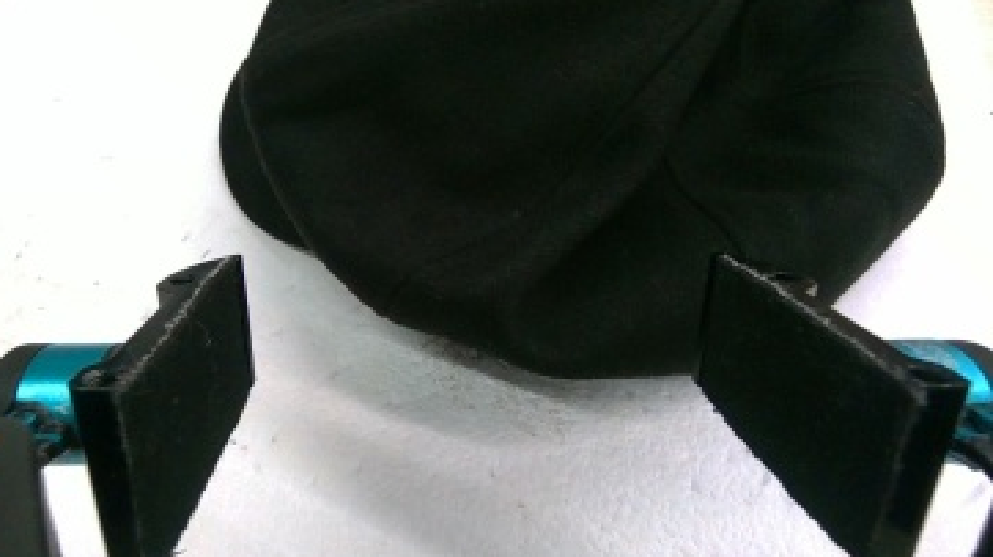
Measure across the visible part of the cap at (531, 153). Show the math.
True size ≈ 24.6 cm
Opposite edges: (223, 153), (944, 153)
Apparent size = 944 − 223 = 721 px
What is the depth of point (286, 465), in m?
0.175
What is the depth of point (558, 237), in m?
0.154
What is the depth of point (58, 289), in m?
0.233
